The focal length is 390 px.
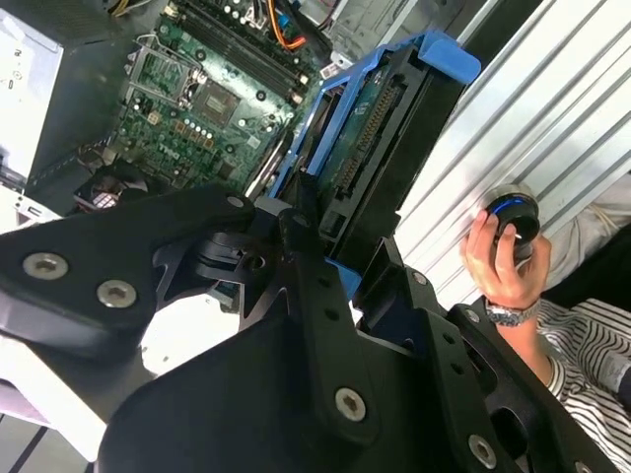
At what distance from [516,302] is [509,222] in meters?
0.120

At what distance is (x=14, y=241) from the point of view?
2.61 inches

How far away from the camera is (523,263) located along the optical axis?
1.643 ft

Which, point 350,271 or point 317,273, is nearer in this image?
point 317,273

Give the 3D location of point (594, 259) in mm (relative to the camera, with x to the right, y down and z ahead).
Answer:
(546, 49, 754)

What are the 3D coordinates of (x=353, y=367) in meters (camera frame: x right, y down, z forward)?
(0.007, 0.024, 0.070)

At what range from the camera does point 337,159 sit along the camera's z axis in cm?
14.9

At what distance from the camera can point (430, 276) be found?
569mm

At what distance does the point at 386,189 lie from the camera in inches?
5.05

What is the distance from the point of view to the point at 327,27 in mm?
348

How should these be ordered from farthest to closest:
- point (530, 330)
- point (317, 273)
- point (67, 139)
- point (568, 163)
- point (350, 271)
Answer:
1. point (530, 330)
2. point (568, 163)
3. point (67, 139)
4. point (350, 271)
5. point (317, 273)

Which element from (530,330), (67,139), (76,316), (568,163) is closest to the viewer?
(76,316)

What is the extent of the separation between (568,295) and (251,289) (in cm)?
87.6

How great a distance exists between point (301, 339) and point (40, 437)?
59.89 inches

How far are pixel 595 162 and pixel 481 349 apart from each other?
1.561 ft

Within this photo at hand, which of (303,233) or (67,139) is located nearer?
(303,233)

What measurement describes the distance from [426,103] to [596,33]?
1.344 ft

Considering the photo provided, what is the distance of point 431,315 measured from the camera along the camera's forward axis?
97 millimetres

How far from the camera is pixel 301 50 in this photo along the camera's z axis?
401 millimetres

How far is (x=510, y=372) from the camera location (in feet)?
0.322

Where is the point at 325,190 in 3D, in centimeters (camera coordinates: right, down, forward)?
(0.5, -1.6, 14.5)

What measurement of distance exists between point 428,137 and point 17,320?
4.51 inches
